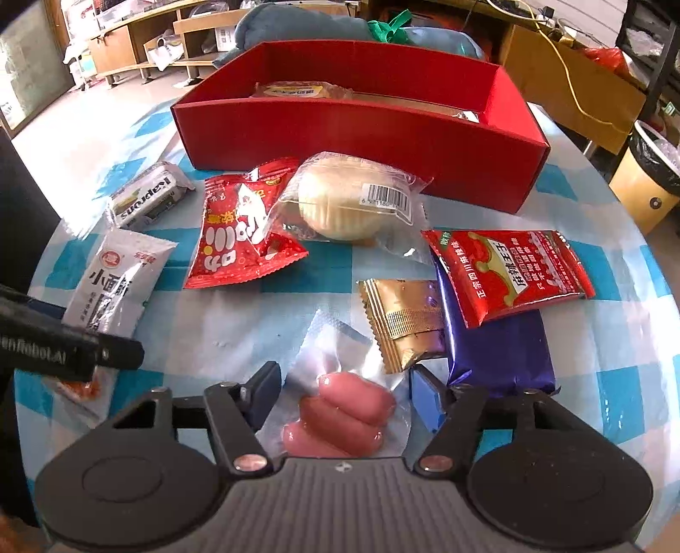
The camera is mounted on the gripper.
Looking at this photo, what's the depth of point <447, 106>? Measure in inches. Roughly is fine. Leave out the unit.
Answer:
12
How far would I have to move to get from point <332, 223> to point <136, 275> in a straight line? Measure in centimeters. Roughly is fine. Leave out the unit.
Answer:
13
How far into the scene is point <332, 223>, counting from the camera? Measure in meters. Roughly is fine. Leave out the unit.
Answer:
0.18
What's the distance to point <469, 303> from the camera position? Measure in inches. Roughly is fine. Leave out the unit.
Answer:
6
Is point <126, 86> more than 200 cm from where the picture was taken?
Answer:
No
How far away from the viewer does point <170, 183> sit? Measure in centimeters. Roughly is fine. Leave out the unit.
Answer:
22
